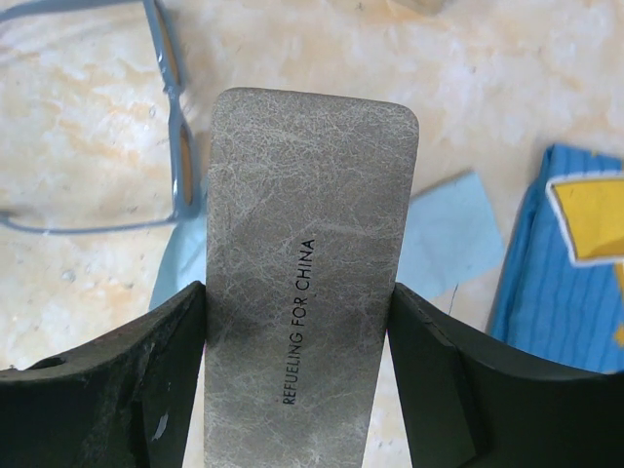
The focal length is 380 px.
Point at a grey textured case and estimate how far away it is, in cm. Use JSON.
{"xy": [310, 171], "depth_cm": 12.2}
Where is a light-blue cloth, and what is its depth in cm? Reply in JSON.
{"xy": [451, 241], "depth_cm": 26.4}
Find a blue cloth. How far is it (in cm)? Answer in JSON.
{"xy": [558, 309], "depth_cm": 25.2}
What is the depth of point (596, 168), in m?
0.239
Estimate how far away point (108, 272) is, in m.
0.268
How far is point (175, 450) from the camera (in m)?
0.111
